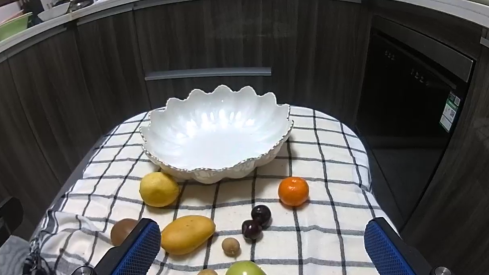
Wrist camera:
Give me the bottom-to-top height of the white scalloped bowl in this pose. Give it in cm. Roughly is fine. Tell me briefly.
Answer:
It's 6 cm tall.
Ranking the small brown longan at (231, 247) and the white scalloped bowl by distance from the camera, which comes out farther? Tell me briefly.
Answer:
Looks like the white scalloped bowl.
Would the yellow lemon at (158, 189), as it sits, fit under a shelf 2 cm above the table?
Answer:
No.
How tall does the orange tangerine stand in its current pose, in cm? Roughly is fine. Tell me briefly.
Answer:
Its top is 3 cm up.
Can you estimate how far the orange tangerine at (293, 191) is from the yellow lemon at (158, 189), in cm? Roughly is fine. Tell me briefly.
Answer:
20 cm or so.
